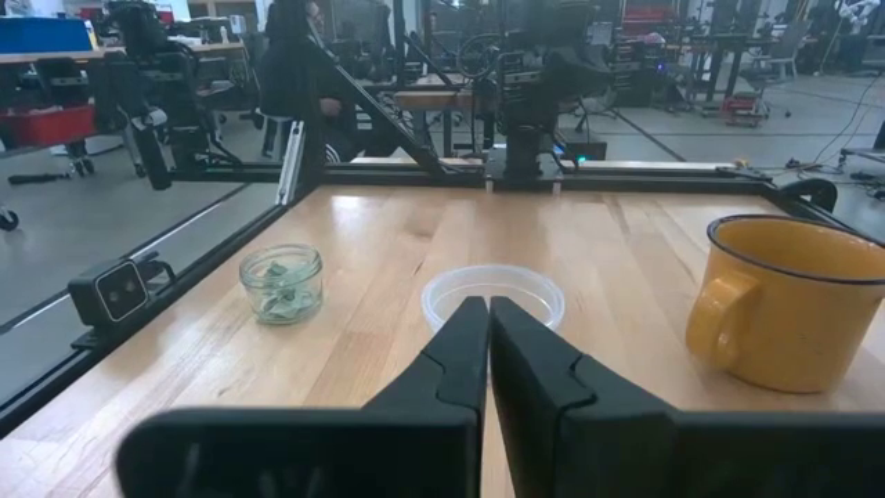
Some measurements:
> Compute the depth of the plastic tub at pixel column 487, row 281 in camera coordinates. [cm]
37.8
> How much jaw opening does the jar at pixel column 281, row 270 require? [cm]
6.6
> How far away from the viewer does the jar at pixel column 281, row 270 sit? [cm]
42.1
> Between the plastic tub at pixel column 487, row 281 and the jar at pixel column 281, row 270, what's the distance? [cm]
19.5
